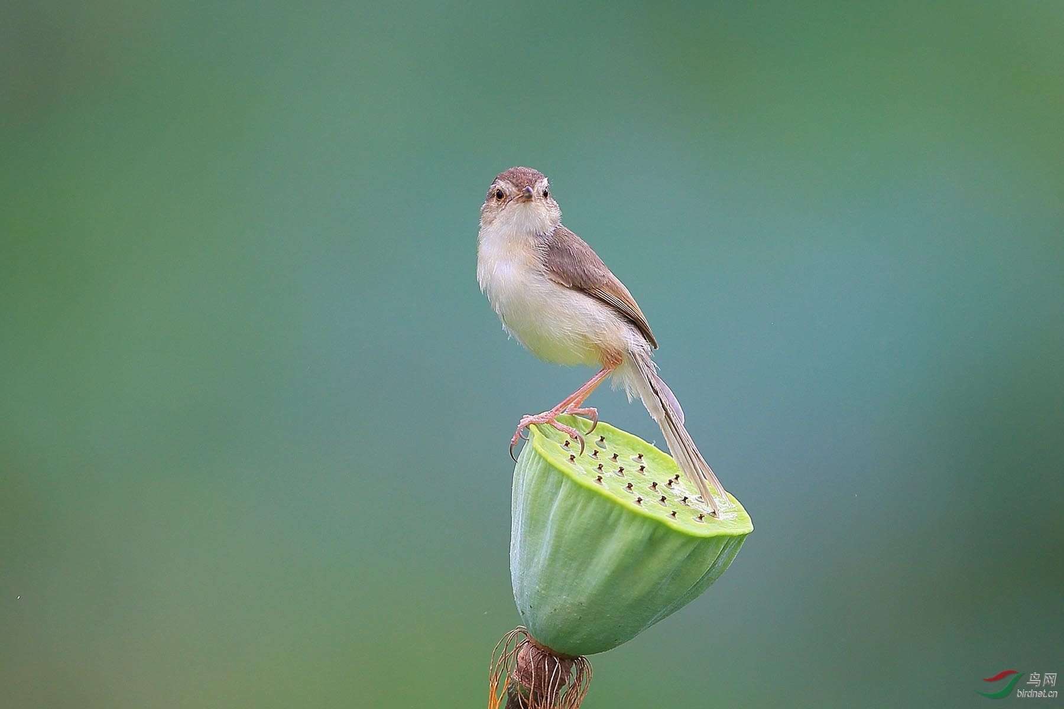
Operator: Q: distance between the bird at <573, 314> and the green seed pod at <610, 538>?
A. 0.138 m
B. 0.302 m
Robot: A.
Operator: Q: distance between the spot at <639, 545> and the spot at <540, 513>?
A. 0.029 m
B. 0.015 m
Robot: A.
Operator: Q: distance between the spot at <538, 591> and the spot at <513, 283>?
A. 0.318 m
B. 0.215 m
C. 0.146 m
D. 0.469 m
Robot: C.
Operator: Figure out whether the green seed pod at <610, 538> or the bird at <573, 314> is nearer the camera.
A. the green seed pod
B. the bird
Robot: A.
